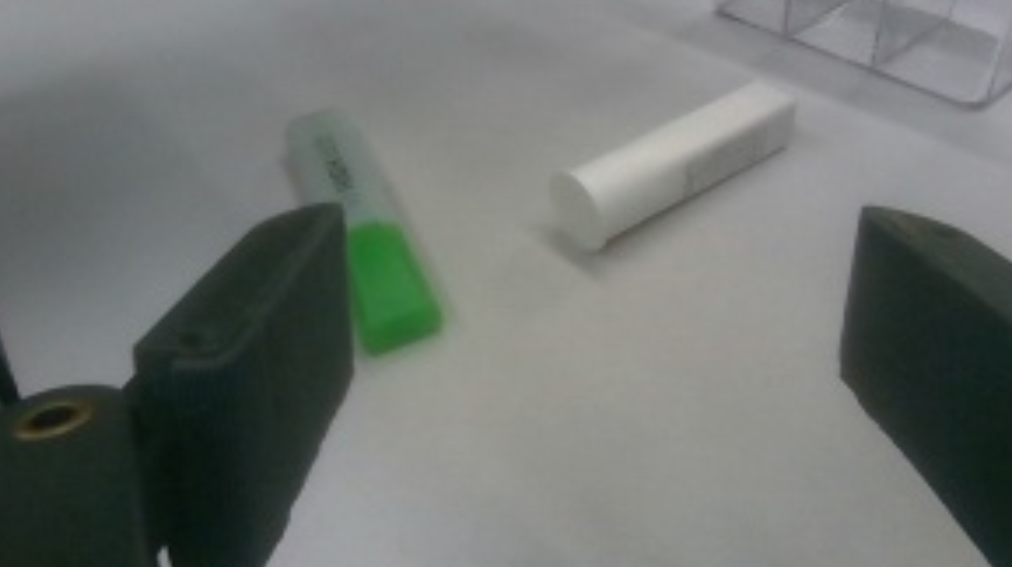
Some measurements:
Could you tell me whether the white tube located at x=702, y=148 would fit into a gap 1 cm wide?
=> No.
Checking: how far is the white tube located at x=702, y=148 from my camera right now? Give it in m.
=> About 0.243 m.
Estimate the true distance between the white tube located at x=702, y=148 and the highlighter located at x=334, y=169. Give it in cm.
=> About 12.4 cm.
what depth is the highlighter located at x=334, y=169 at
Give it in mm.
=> About 264 mm.
